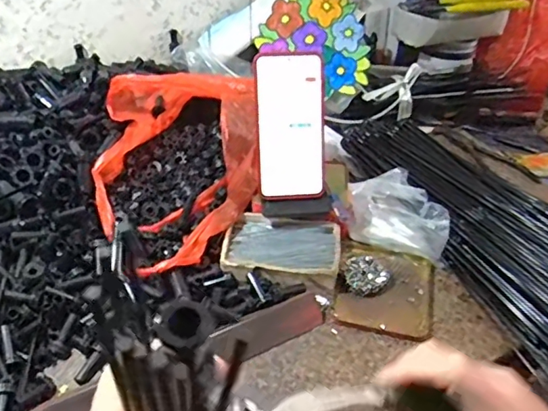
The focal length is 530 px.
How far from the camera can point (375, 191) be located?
2.169ft

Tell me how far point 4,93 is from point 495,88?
29.72 inches

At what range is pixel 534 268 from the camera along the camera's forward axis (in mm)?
578

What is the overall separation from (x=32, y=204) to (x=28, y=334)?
0.161 meters

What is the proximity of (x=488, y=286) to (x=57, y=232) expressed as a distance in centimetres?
47.8

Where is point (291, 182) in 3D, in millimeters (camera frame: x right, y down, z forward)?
(21, -27, 622)

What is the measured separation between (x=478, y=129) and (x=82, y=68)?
2.224 feet

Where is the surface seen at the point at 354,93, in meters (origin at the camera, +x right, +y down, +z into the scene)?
(0.124, -0.171, 0.817)

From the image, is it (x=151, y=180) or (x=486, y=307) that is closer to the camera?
(x=486, y=307)

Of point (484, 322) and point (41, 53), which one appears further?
point (41, 53)

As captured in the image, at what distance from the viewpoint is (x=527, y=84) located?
90.8 centimetres

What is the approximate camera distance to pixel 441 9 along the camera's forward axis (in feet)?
2.907

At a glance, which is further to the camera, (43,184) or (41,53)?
(41,53)

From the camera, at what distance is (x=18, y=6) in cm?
76.2

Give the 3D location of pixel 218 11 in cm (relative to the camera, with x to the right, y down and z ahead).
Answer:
(-9.5, -33.5, 92.4)

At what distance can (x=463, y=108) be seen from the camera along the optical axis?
929mm

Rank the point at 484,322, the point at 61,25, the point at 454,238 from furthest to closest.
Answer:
the point at 61,25, the point at 454,238, the point at 484,322

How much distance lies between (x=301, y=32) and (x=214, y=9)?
8.35 inches

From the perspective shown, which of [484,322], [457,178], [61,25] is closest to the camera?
[484,322]

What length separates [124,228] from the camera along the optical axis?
1.964ft

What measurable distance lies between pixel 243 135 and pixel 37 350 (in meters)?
0.333

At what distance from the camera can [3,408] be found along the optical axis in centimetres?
45.6

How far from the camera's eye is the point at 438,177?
0.692m
